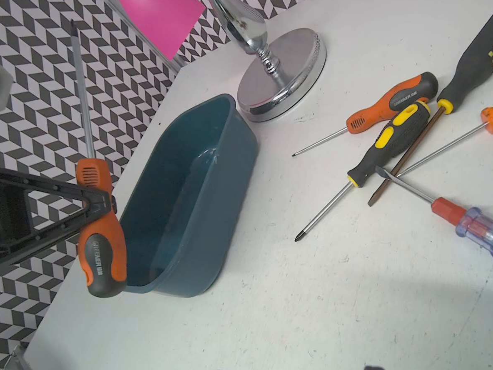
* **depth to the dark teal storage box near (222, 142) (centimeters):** 30.0
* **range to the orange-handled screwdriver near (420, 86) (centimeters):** 23.3
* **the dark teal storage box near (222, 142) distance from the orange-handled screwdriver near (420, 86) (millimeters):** 191
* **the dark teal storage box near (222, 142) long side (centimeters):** 23.2
